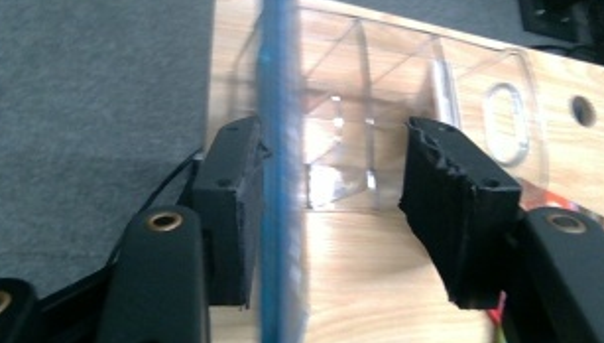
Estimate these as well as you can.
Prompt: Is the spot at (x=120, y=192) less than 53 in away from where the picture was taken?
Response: Yes.

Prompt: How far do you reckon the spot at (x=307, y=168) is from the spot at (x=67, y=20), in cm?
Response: 87.6 cm.

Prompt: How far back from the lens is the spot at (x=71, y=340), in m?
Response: 0.061 m.

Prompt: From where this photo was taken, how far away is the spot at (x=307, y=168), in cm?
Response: 44.4 cm.

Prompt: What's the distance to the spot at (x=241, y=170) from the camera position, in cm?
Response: 8.1 cm.

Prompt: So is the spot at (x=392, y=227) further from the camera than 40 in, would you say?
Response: No.

